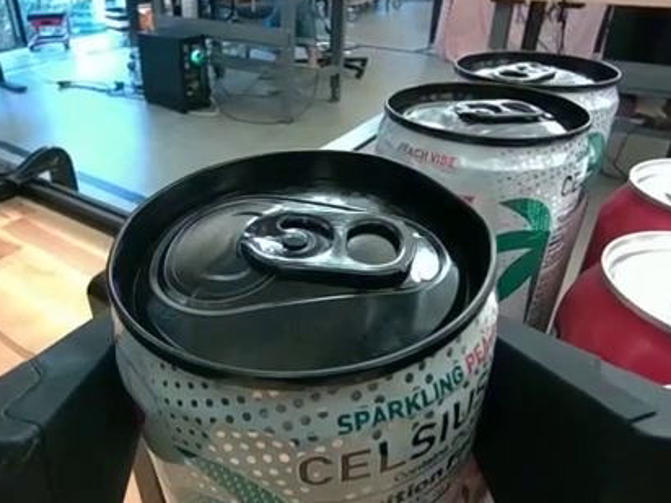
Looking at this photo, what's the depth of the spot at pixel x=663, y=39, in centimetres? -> approx. 235 cm
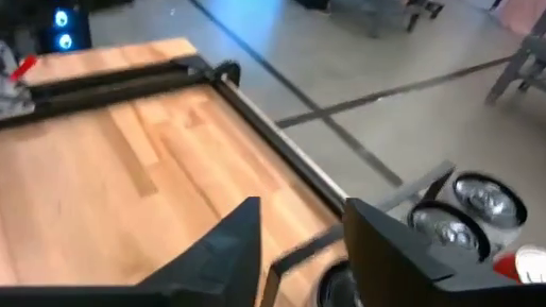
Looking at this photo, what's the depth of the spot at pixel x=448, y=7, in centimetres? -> approx. 401 cm
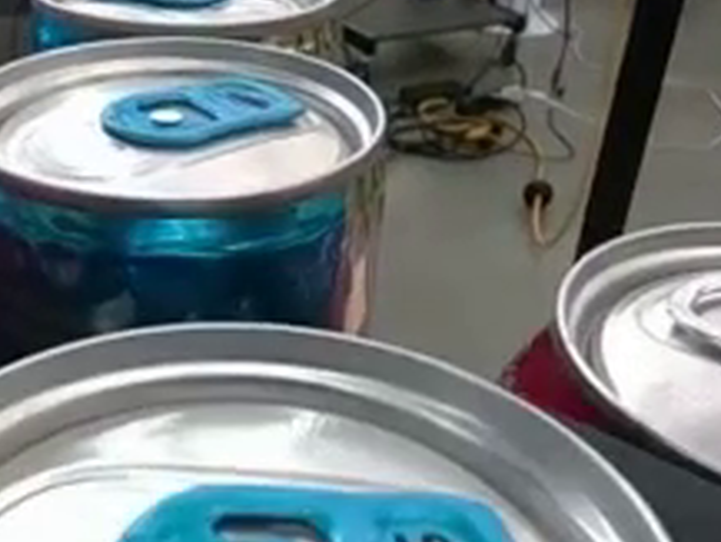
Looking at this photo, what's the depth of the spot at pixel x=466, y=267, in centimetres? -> approx. 226 cm
